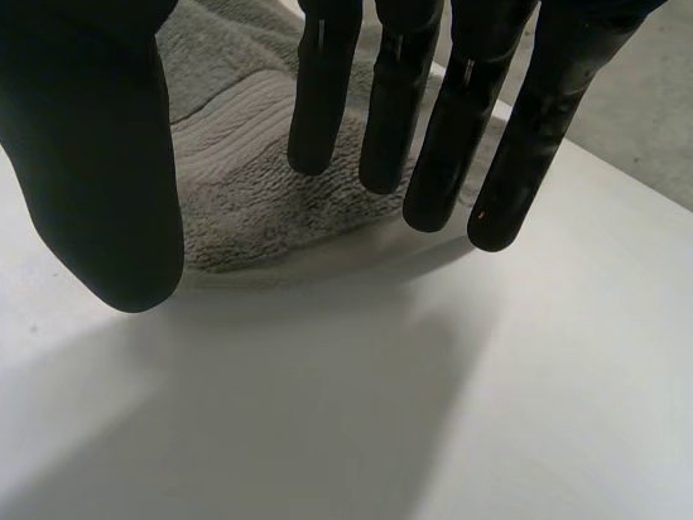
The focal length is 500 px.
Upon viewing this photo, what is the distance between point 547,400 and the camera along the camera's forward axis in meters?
0.281

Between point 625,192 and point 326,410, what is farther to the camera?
point 625,192

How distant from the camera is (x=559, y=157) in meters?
0.544

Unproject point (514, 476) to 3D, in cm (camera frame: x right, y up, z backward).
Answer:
(8.1, -10.5, -24.1)

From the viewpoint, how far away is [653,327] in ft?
1.200

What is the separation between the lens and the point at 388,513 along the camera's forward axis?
8.26 inches

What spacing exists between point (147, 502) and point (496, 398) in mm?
181

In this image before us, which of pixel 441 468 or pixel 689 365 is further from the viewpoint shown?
pixel 689 365

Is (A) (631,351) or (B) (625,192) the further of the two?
(B) (625,192)

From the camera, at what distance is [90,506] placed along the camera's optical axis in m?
0.176

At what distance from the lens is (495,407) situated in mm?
267

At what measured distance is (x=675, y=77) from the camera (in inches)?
21.54

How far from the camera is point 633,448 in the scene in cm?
27.8

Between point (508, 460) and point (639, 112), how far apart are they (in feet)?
1.603

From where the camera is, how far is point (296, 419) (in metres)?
0.225

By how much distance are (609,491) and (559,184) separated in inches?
12.18

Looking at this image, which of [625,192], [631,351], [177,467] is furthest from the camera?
[625,192]

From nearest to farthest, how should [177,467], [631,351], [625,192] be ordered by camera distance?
[177,467], [631,351], [625,192]

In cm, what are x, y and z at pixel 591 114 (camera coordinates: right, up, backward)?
(28.6, 17.0, -59.5)

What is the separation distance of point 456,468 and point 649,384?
16.6 centimetres

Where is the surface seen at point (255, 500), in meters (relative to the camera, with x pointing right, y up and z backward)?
(-0.037, -0.097, -0.196)

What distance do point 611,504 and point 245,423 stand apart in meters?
0.186

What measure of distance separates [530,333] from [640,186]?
0.355 m
